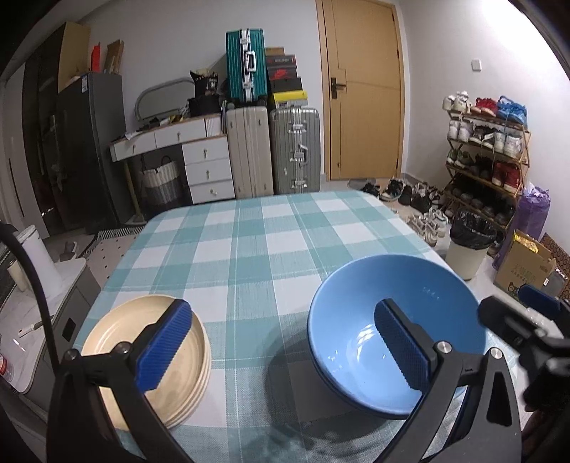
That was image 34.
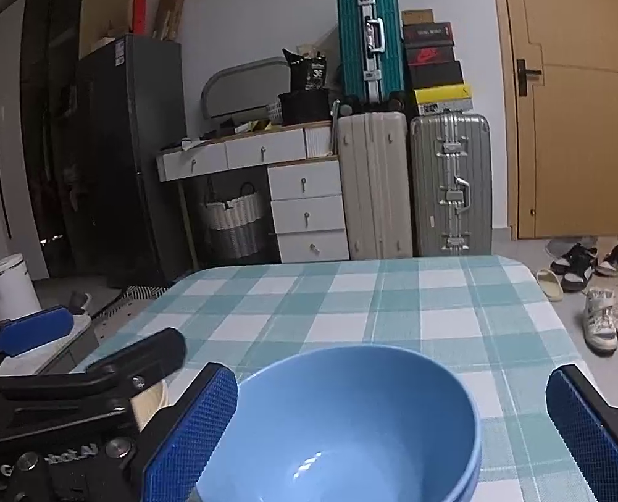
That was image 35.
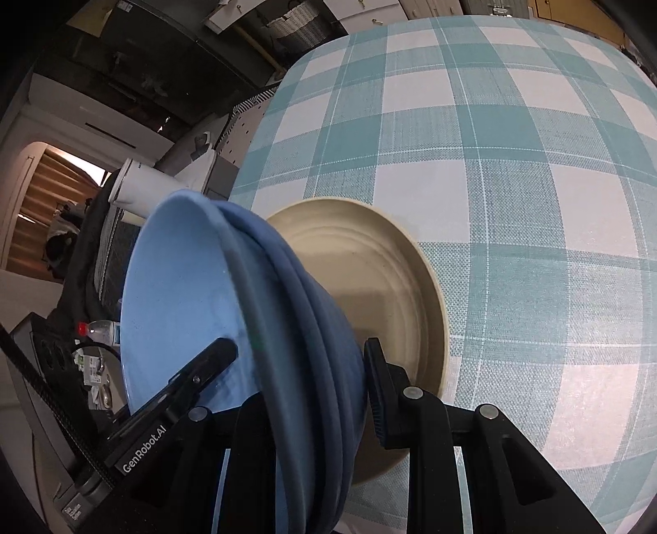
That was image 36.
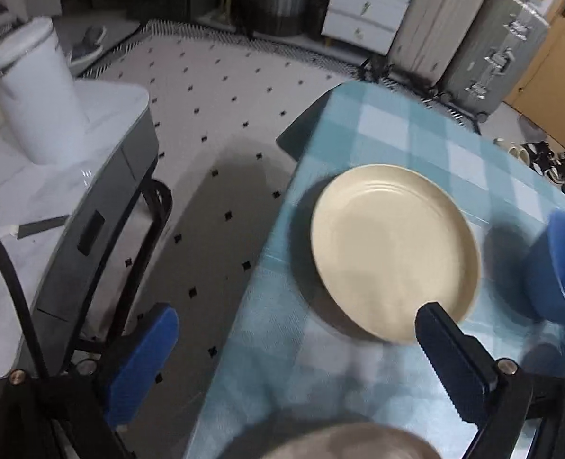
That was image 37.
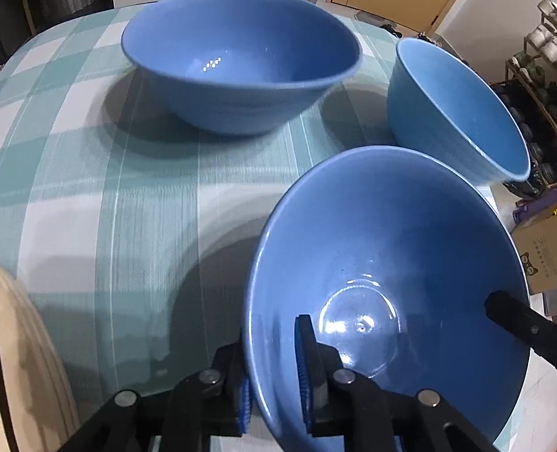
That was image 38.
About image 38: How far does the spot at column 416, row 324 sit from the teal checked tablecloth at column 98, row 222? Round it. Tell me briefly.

Roughly 0.2 m.

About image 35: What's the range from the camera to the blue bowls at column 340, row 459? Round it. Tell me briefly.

0.3 m, roughly.

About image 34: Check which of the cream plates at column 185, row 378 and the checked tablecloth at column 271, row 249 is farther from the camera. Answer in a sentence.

The checked tablecloth is more distant.

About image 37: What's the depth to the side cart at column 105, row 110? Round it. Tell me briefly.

Somewhere near 0.4 m.

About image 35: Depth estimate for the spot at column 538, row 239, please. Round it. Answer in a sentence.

The spot at column 538, row 239 sits about 2.0 m away.

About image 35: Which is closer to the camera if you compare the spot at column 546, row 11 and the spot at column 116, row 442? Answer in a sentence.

It looks like the spot at column 116, row 442 is nearer.

